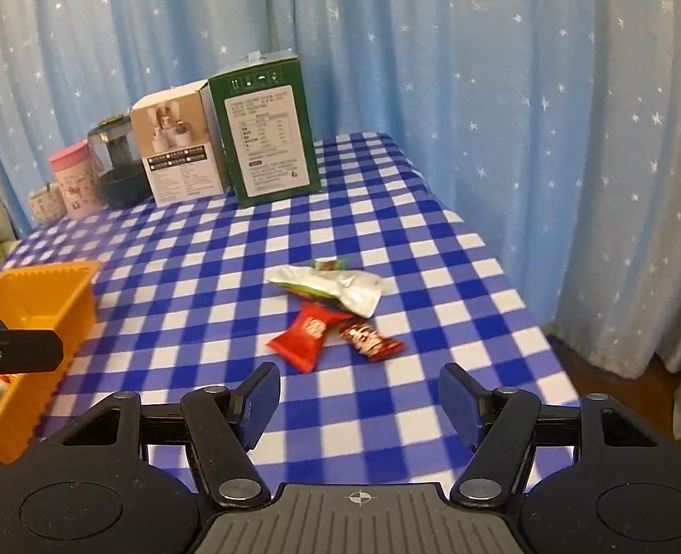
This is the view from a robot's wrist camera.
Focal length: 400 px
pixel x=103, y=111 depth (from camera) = 907 millimeters
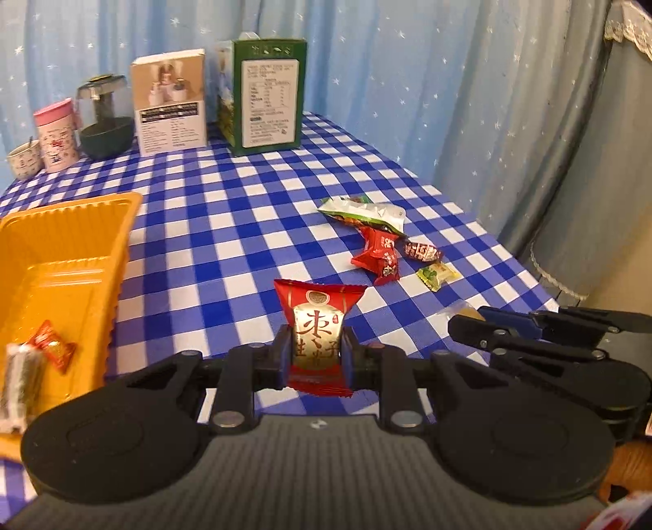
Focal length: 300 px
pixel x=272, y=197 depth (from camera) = 408 millimeters
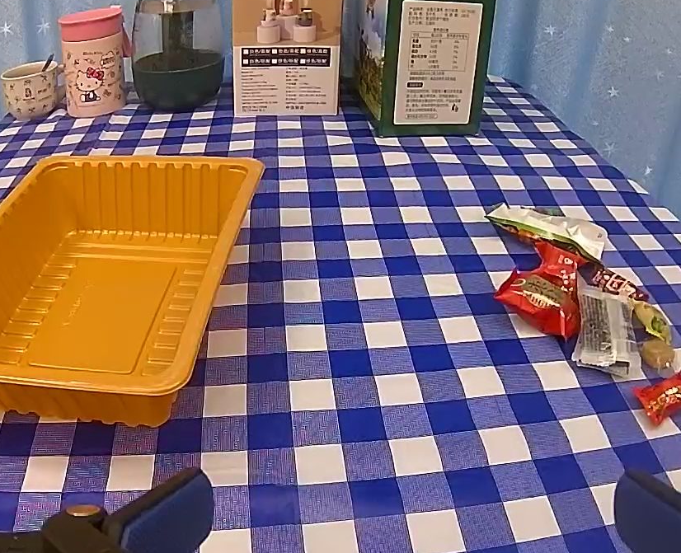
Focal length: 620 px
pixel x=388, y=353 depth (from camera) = 425 millimeters
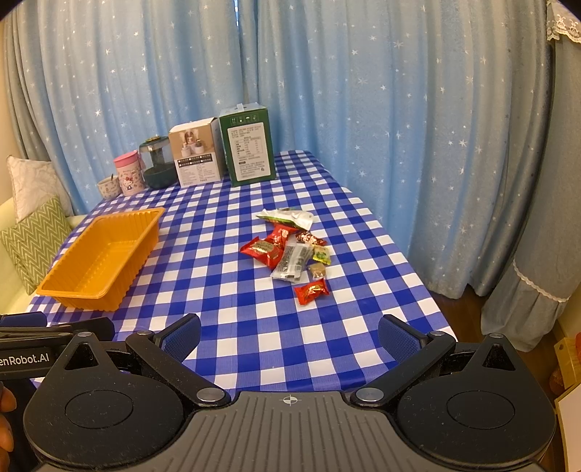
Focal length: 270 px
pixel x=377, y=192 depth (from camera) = 1084 millimeters
